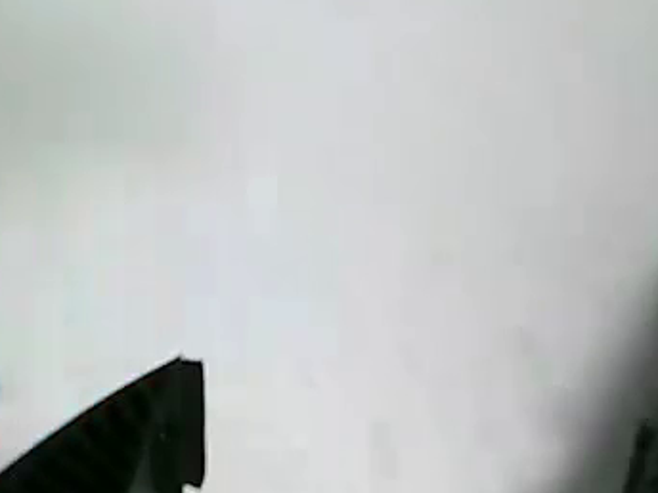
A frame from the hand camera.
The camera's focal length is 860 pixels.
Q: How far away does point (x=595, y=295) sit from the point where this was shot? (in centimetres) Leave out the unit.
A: 23.5
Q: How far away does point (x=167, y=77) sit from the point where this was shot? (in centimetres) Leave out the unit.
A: 22.7
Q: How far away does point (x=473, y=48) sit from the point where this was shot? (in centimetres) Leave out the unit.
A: 23.2
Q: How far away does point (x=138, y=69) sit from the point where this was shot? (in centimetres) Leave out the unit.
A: 22.6
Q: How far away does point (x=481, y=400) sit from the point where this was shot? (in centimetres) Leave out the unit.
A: 23.4
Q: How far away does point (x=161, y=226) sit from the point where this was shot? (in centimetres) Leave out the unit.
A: 22.7
